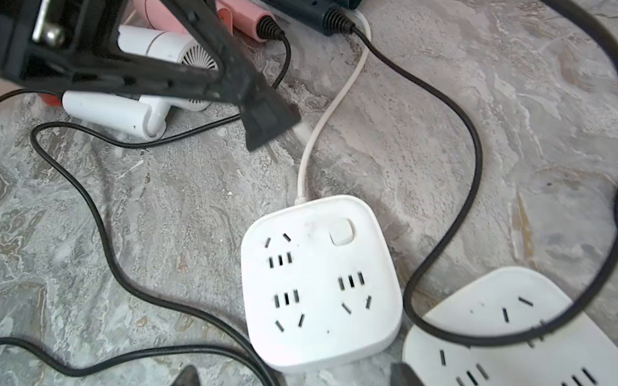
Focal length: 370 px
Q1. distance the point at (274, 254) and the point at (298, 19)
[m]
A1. Approximately 0.277 m.

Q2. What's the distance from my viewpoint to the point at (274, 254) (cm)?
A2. 25.1 cm or so.

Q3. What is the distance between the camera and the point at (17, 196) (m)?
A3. Around 0.363 m.

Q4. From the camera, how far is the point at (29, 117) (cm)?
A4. 42.5 cm or so.

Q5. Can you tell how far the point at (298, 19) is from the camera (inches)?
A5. About 16.3 in.

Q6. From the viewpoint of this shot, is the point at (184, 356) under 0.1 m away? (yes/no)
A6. No

